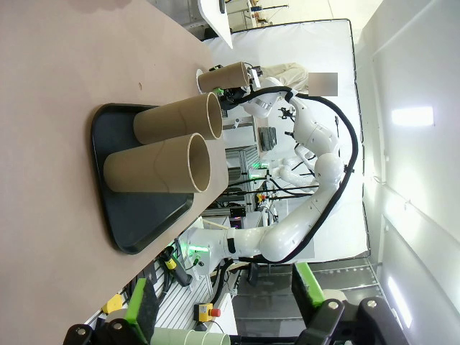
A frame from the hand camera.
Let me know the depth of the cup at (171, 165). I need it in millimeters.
About 338 millimeters
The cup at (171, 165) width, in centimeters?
About 7.0 centimeters
